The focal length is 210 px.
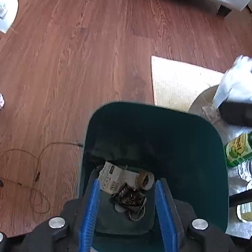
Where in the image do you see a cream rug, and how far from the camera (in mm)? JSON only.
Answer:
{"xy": [177, 74], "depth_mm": 757}

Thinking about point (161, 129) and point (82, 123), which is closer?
point (161, 129)

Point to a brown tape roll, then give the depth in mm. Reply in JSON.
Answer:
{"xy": [145, 179], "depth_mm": 548}

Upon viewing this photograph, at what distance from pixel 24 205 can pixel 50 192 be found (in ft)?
0.26

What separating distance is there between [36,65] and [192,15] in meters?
0.86

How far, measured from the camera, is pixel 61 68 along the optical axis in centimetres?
66.7

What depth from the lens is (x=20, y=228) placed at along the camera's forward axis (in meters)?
0.43

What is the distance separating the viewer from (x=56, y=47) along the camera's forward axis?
702 mm

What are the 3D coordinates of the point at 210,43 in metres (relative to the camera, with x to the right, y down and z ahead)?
(0.414, -0.405, 0.916)

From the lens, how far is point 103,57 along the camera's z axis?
72.2 centimetres

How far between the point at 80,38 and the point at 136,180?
0.56 meters

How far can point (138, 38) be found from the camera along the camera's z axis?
2.654 feet

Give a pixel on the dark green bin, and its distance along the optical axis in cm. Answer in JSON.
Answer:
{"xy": [153, 112], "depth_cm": 33.4}

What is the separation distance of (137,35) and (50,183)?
0.66m

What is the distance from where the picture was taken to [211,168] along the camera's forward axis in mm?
339

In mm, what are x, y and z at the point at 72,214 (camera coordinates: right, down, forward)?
(-25, 41, 88)

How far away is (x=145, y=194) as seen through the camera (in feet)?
1.75

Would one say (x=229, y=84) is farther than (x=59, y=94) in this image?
No

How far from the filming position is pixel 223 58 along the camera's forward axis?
88.6 cm

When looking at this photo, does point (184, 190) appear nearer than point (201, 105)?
Yes

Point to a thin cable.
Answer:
(20, 183)
